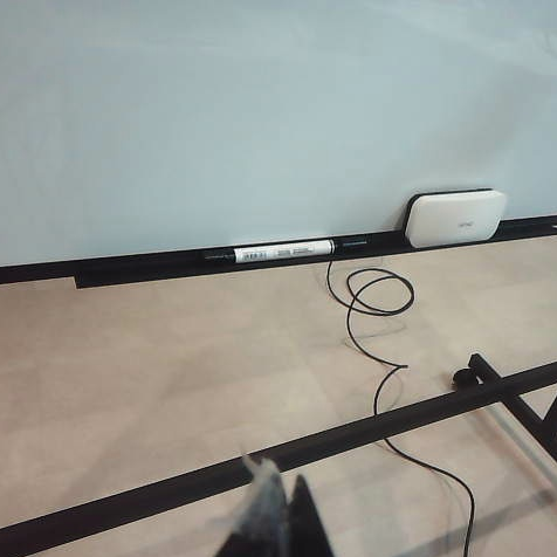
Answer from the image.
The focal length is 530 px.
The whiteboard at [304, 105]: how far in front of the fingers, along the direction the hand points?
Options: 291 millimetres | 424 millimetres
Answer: 424 millimetres
